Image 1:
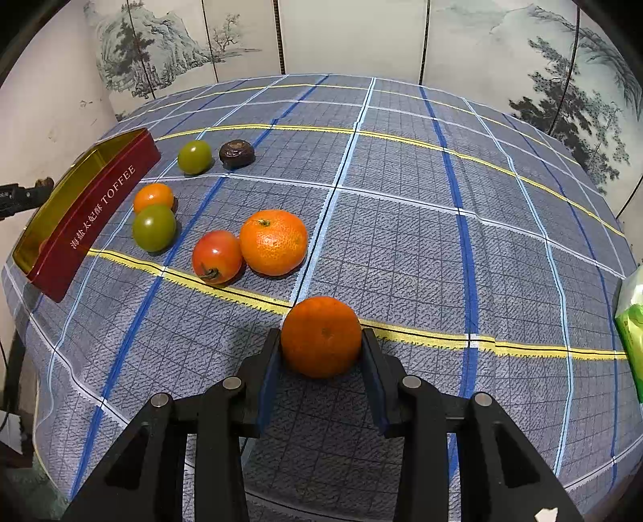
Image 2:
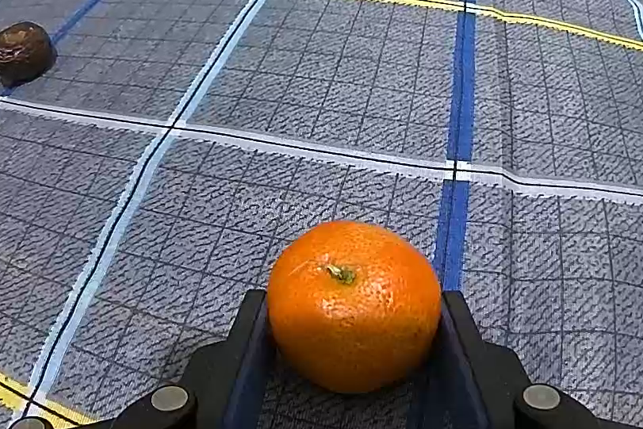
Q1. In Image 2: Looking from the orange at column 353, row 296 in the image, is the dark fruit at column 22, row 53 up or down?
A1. up

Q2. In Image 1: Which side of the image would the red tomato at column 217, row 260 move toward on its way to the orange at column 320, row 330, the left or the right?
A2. right

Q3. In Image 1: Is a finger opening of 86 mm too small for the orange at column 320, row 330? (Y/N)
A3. N

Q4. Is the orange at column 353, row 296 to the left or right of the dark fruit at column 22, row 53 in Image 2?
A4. right

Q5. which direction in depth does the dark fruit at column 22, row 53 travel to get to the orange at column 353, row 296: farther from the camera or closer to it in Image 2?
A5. closer

